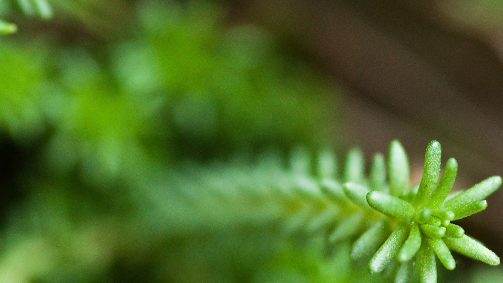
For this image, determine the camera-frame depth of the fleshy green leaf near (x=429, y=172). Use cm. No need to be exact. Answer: approximately 8 centimetres
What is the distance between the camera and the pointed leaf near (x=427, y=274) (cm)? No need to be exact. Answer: approximately 8 centimetres
